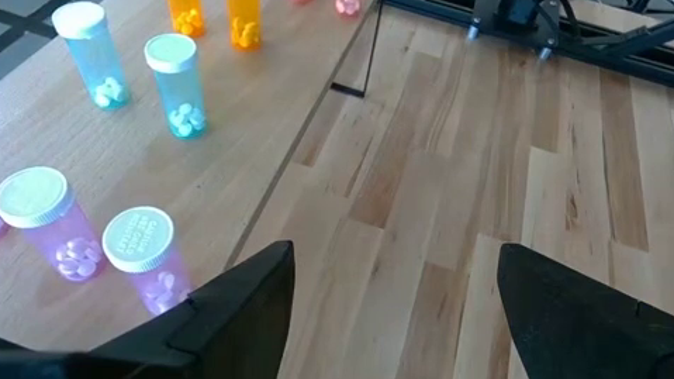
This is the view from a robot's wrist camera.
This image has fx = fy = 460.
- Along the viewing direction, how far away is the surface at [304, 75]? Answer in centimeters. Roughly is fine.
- The z-distance from the camera to the surface at [304, 75] is 34 centimeters.
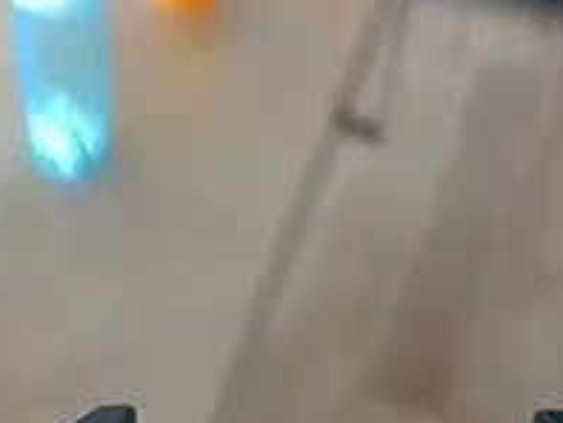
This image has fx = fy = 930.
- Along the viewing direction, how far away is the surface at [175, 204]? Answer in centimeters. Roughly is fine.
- The z-distance from the camera to the surface at [175, 204] is 26 centimeters.
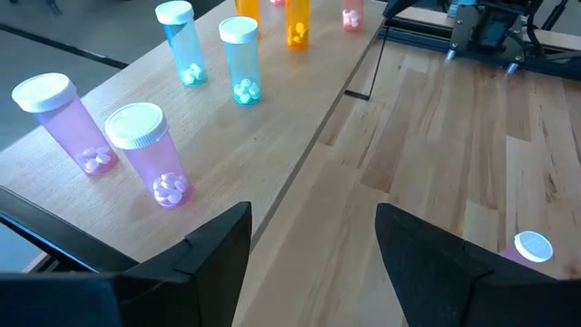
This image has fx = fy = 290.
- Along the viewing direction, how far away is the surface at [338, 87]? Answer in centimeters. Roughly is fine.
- The z-distance from the camera to the surface at [338, 87] is 26 centimeters.
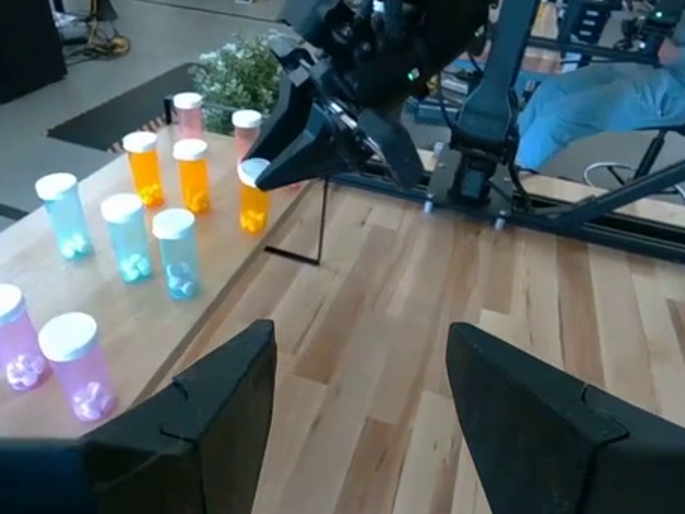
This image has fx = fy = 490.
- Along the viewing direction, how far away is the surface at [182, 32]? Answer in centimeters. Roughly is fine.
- The z-distance from the camera to the surface at [182, 32] is 424 centimeters.
